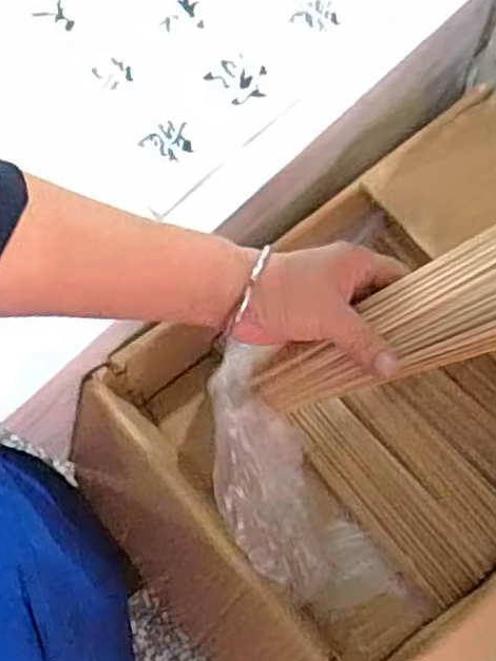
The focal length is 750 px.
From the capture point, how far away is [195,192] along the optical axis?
57.8 centimetres

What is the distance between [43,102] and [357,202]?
0.877 ft

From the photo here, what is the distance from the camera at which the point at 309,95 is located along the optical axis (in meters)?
0.604

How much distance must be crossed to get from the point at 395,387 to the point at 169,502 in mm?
221

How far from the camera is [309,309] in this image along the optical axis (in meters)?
0.449

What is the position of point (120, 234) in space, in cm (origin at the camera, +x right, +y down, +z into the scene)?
(-6.7, -4.9, 40.5)

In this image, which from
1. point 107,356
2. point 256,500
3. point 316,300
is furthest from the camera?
point 107,356

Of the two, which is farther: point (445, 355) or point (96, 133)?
point (96, 133)

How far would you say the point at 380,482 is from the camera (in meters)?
0.621

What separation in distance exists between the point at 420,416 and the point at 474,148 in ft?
0.753

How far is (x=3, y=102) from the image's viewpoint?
0.624 meters

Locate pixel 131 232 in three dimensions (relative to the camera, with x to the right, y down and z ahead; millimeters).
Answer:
(-62, -51, 409)

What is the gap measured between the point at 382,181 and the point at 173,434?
0.911 feet

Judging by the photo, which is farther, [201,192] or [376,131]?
[376,131]

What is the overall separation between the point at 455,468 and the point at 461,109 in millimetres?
305

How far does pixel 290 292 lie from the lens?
1.463 ft

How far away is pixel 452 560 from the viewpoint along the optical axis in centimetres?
59.0

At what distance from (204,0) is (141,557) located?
1.503ft

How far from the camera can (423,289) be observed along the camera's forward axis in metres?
0.452

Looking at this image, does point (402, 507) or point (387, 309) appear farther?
point (402, 507)

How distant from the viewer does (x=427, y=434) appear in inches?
24.50

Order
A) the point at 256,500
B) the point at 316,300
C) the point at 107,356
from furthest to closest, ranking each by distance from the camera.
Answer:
the point at 107,356, the point at 256,500, the point at 316,300

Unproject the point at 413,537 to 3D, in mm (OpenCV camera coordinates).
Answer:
(138, 172, 603)
